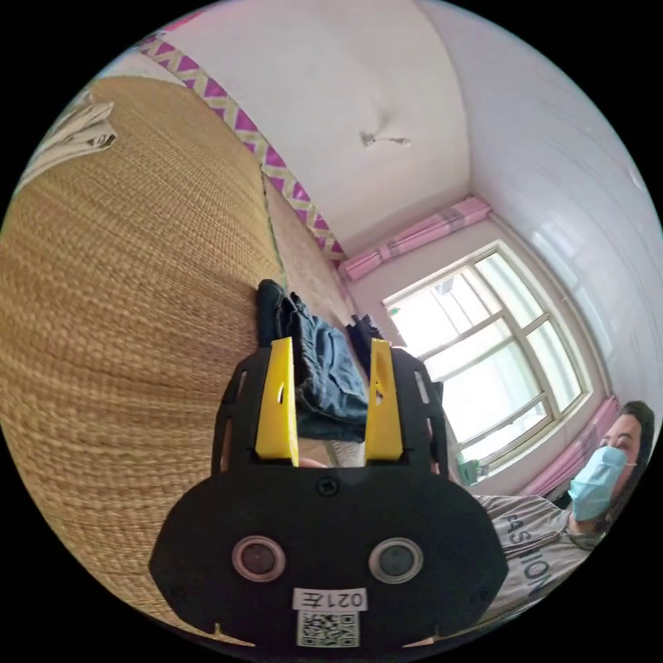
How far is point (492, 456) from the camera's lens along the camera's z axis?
5.165 ft

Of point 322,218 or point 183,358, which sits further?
point 322,218

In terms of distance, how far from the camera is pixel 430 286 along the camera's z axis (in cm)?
256.1

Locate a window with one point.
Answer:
[483,358]

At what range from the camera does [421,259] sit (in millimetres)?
2570

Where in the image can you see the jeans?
(326, 375)

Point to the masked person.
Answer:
[595,477]

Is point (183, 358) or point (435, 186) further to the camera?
point (435, 186)

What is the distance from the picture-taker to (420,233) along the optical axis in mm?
2437

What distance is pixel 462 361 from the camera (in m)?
2.161

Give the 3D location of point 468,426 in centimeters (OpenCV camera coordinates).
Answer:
(162.1, 109.4, 187.1)

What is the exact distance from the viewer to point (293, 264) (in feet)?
2.673

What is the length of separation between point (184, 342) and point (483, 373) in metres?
2.770

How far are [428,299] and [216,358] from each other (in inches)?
112.40

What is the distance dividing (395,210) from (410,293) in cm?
127.5

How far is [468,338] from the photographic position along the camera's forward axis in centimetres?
218.8

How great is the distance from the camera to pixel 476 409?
1.900 metres

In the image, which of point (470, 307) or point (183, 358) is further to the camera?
point (470, 307)

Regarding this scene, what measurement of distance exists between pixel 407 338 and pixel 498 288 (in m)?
1.588

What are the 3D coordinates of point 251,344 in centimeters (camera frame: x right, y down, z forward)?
(-13.9, 1.5, 30.5)

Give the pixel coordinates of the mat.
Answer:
(139, 276)
